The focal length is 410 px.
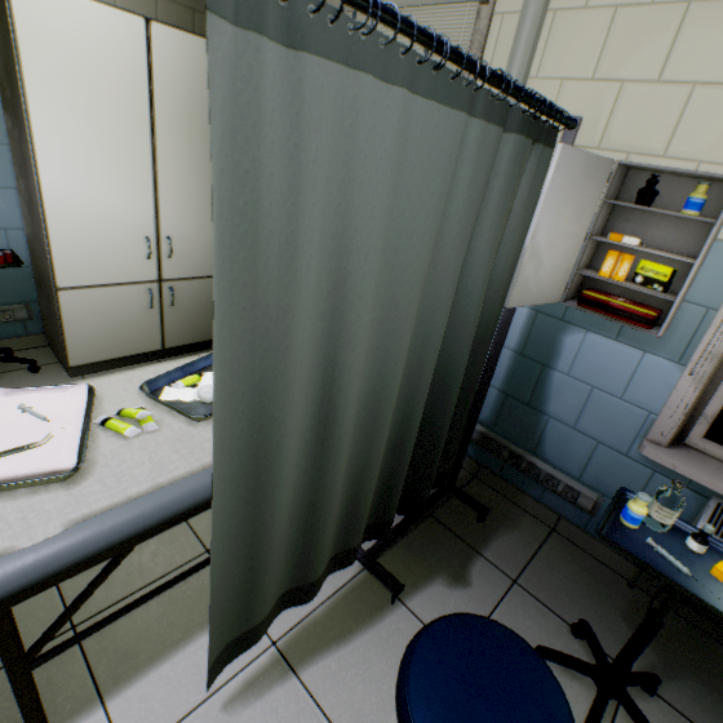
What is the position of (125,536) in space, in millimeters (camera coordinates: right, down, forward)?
(-610, 452, 1087)

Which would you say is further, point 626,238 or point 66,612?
point 626,238

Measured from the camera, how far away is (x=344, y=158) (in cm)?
81

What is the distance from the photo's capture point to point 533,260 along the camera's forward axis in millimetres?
1561

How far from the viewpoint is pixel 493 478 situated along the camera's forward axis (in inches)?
97.3

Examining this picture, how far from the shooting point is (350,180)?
841 millimetres

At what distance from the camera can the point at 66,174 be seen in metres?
2.28

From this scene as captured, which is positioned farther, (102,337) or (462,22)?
(102,337)

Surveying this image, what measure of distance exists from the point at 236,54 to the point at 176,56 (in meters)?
2.42

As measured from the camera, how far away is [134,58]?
2.27m

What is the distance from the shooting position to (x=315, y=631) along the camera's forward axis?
1.61m

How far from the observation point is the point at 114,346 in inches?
113

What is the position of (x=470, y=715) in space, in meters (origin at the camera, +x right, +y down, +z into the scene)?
(0.25, 0.80, 0.95)

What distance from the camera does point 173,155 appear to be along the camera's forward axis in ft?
8.57

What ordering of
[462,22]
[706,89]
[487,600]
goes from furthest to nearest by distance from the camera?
[462,22] > [487,600] > [706,89]

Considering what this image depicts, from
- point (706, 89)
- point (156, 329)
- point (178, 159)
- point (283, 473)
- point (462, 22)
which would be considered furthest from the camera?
point (156, 329)

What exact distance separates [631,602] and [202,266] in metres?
3.27

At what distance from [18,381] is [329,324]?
2709mm

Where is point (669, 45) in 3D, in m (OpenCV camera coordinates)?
(1.16, -1.19, 1.52)

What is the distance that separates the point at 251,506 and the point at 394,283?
27.1 inches

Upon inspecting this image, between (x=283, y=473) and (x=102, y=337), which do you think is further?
(x=102, y=337)

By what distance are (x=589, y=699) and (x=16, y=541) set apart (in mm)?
1947

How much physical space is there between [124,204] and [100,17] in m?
0.92
